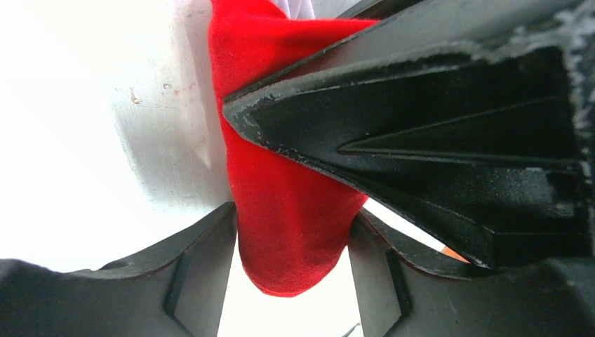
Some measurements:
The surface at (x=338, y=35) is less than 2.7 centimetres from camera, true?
Nope
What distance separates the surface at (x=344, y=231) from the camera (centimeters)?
Approximately 12 centimetres
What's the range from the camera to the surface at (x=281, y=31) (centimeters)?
Approximately 7 centimetres
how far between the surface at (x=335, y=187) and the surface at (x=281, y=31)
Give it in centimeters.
Approximately 5 centimetres
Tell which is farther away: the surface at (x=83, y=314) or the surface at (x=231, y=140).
The surface at (x=231, y=140)
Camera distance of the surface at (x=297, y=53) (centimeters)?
Approximately 7 centimetres
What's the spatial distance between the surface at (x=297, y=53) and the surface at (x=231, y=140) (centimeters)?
Approximately 4 centimetres
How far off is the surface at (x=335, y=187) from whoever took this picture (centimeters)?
Approximately 10 centimetres
